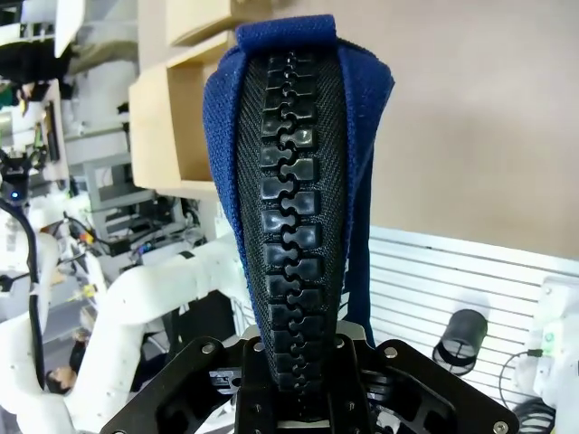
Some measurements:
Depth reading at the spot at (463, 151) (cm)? 34.3 centimeters
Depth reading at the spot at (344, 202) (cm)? 7.2 centimeters
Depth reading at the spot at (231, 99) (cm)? 7.2 centimeters
